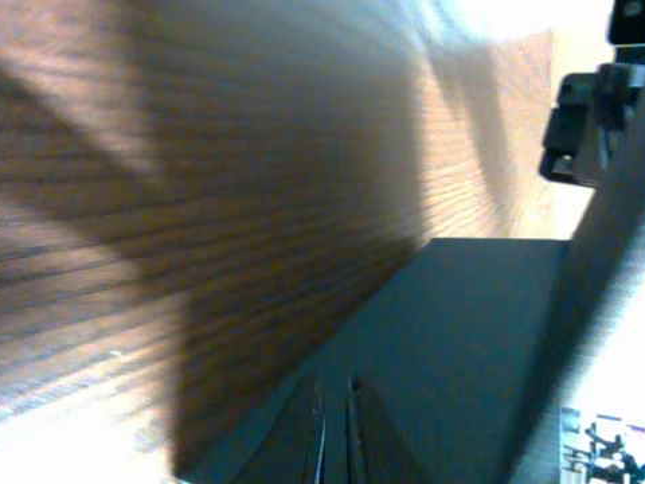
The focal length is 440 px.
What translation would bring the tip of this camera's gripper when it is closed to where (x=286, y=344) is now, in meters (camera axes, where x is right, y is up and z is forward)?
(-0.016, -0.006, 0.075)

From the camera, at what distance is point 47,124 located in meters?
0.099

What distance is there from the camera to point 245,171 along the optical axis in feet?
0.495

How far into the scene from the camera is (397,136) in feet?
0.834

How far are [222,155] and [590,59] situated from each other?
945mm

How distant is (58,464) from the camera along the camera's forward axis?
0.333 feet

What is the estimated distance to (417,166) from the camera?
0.921 ft

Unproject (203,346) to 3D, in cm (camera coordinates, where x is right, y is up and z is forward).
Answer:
(-3.7, -3.2, 13.6)

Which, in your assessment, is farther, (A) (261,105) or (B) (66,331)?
(A) (261,105)

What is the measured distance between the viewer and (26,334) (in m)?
0.096

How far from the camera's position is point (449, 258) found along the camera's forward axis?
0.256 meters

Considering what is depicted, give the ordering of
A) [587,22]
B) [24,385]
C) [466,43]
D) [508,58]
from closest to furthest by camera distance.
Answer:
[24,385]
[466,43]
[508,58]
[587,22]

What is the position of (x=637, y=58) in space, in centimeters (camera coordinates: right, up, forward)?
(19.3, 11.2, 25.7)

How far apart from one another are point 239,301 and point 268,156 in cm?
5.3

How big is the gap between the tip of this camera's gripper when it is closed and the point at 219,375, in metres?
0.060

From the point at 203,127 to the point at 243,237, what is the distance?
0.038 m

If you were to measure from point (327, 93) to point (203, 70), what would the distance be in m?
0.070

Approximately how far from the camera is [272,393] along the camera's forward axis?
0.535 ft

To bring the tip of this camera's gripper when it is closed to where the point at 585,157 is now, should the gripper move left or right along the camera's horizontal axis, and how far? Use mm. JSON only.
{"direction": "right", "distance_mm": 152}

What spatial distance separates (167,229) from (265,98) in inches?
2.49

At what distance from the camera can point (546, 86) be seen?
31.28 inches

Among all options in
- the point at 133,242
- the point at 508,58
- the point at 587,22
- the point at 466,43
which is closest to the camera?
the point at 133,242

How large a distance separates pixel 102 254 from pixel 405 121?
201 mm

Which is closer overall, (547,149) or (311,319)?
(311,319)

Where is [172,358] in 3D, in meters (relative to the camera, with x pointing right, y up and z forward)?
(-0.043, -0.033, 0.127)

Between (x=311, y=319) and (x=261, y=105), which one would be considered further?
(x=311, y=319)

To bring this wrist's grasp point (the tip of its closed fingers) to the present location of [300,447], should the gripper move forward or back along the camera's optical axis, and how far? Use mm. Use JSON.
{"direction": "back", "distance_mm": 32}
